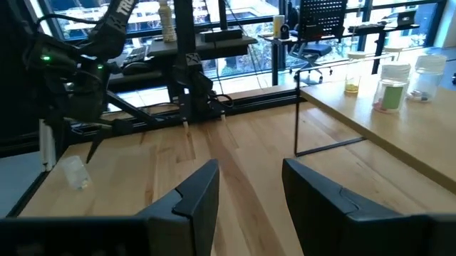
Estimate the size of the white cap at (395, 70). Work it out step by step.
True size ≈ 3.2 cm
Endpoints: (382, 69), (409, 72)
Size in the image = √((409 − 382)² + (72 − 69)²) = 27 px
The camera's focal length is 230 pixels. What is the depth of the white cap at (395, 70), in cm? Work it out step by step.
Distance from the camera = focal length × true size ÷ size in the image = 230 × 3.2 ÷ 27 = 27.3 cm
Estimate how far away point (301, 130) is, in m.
0.569
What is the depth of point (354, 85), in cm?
37.7
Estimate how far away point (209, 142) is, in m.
0.553
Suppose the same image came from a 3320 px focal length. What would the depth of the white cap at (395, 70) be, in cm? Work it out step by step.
Distance from the camera = focal length × true size ÷ size in the image = 3320 × 3.2 ÷ 27 = 393.5 cm
